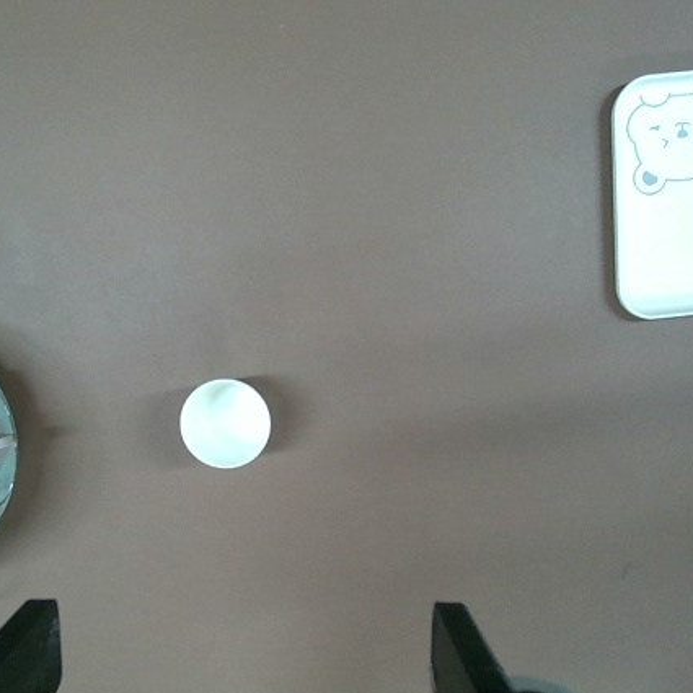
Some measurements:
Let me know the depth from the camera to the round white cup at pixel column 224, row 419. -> 0.607m
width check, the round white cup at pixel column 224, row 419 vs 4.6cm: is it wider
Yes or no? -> Yes
